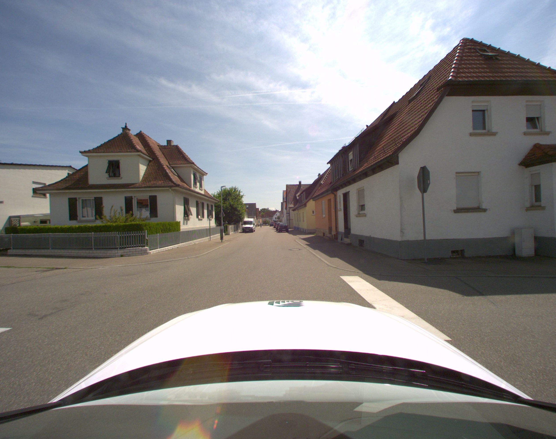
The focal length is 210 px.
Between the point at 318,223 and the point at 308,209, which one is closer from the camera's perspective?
the point at 318,223

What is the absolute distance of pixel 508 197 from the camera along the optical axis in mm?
7896

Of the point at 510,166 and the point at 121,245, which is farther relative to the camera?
the point at 121,245

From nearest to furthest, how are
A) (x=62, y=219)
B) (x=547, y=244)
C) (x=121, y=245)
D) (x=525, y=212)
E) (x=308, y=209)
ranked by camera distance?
(x=547, y=244) → (x=525, y=212) → (x=121, y=245) → (x=62, y=219) → (x=308, y=209)

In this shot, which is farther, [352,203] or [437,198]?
[352,203]

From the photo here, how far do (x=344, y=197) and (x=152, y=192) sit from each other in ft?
46.2

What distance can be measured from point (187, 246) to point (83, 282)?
936cm

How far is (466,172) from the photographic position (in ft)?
26.0

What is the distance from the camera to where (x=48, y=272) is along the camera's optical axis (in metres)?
7.89

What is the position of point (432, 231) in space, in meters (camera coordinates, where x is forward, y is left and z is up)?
(7.77, -5.70, -0.45)

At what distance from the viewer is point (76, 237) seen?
1160cm

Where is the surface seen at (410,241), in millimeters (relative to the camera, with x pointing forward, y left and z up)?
(7696, -4817, -798)

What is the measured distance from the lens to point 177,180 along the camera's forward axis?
1850 cm

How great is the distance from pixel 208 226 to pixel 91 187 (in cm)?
1074

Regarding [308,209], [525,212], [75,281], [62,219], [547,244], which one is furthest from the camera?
[308,209]

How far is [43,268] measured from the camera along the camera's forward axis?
897 centimetres

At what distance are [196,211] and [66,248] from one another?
10.1 meters

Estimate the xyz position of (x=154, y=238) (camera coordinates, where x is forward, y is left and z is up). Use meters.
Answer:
(12.22, 6.90, -1.07)

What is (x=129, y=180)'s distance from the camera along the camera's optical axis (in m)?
16.5

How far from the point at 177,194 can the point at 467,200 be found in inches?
685

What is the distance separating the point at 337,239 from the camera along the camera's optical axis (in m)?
14.9

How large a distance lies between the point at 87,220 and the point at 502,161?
2438 centimetres

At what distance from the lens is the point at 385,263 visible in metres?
7.26
